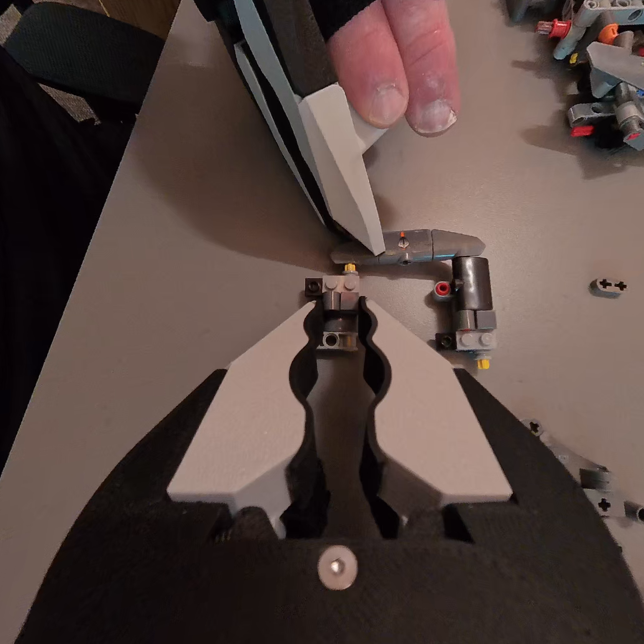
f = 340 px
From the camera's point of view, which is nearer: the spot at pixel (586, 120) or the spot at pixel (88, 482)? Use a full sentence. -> In the comparison between the spot at pixel (586, 120) and the spot at pixel (88, 482), the closer to the camera is the spot at pixel (88, 482).
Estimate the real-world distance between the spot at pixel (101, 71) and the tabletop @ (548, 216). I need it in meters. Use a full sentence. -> The distance separating the spot at pixel (101, 71) and the tabletop @ (548, 216) is roughly 0.453 metres.
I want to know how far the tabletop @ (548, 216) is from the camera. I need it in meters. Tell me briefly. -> From the lens, the tabletop @ (548, 216) is about 0.165 metres away.
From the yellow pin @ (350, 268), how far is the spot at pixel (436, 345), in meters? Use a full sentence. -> The spot at pixel (436, 345) lies at a distance from the yellow pin @ (350, 268) of about 0.053 metres.
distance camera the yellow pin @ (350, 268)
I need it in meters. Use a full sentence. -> The yellow pin @ (350, 268) appears at a camera distance of 0.154 metres.
